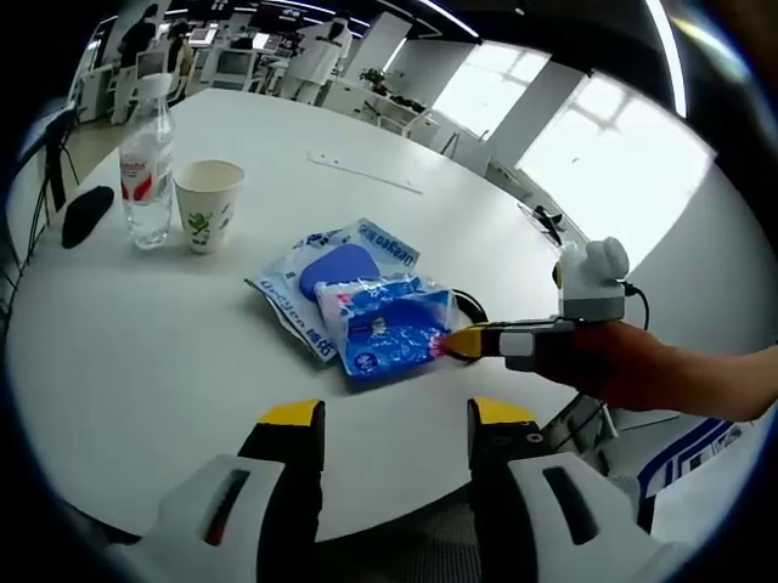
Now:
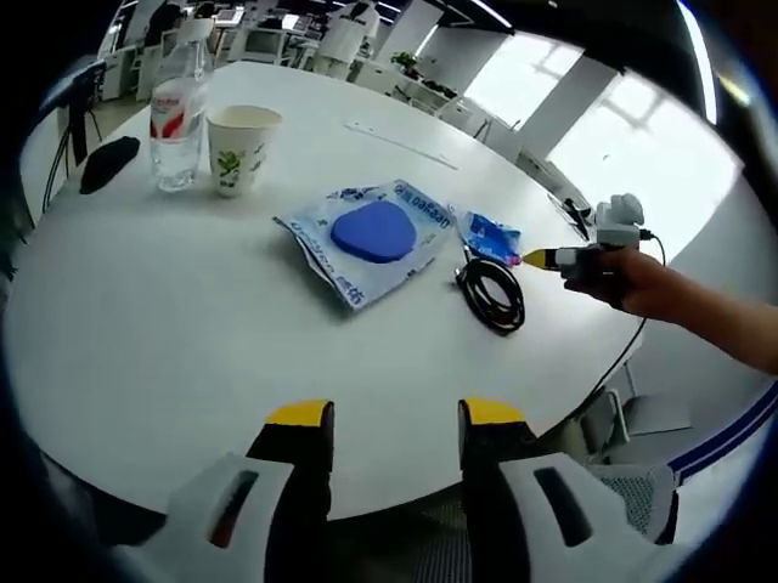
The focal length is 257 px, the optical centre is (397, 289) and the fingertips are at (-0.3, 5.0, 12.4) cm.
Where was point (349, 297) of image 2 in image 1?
[319, 350]
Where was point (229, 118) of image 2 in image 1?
[194, 180]
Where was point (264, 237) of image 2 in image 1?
[237, 294]
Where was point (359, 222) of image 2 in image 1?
[325, 271]
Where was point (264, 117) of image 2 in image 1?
[228, 173]
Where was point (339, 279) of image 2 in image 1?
[309, 333]
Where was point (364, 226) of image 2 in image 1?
[330, 274]
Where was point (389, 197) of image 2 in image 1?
[353, 239]
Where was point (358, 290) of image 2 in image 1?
[327, 342]
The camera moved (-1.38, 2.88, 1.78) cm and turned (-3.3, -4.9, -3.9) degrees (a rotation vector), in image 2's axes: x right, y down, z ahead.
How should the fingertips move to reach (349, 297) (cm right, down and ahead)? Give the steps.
In image 1: (319, 350)
Lens distortion: too large to triangulate
Depth ≈ 19.2 cm
Right of the camera = (x − centre x) × depth / focal length = (349 − 397) × 19.2 / 257 = -3.6 cm
Down from the camera = (y − centre y) × depth / focal length = (297 − 289) × 19.2 / 257 = 0.6 cm
From the fingertips = (right, down, depth) − fingertips = (-3.6, 0.6, 19.2) − (-0.3, 5.0, 12.4) = (-3.3, -4.4, 6.8) cm
Is that point where the fingertips would close? no
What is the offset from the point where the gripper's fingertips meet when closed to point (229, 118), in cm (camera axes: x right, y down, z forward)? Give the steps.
In image 1: (194, 180)
Lens distortion: too large to triangulate
Depth ≈ 16.2 cm
Right of the camera ≈ -15.9 cm
Down from the camera ≈ -16.2 cm
From the fingertips = (right, down, depth) − fingertips = (-15.9, -16.2, 16.2) − (-0.3, 5.0, 12.4) = (-15.6, -21.2, 3.8) cm
Is that point where the fingertips would close? no
